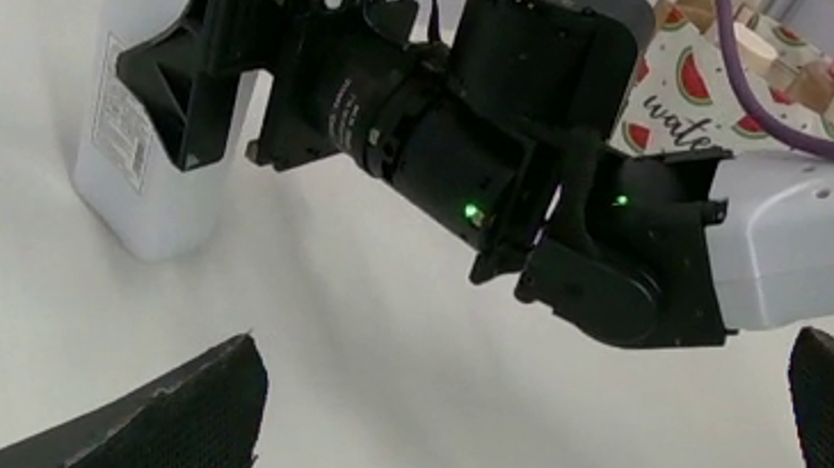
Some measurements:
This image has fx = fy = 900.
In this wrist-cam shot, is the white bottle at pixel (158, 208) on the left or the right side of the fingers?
left

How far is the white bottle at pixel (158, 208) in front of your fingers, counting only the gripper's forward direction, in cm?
21.3

